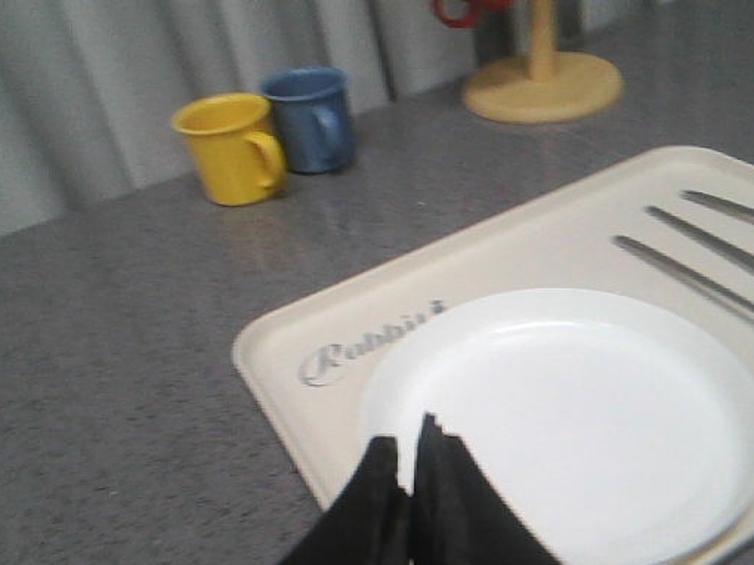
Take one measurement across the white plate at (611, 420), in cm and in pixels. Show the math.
Real span ≈ 18.5 cm
Edge pixels: (410, 335), (747, 505)
Span in the image = √((747 − 410)² + (505 − 335)²) = 377 px
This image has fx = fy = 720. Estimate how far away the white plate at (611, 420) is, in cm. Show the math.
Depth = focal length × real span / span in the image = 720 × 18.5 / 377 = 35.3 cm
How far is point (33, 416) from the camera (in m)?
0.43
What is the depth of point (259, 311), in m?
0.48
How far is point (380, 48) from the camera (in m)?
0.73
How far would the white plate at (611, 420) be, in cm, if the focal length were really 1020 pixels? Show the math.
Depth = focal length × real span / span in the image = 1020 × 18.5 / 377 = 50.1 cm
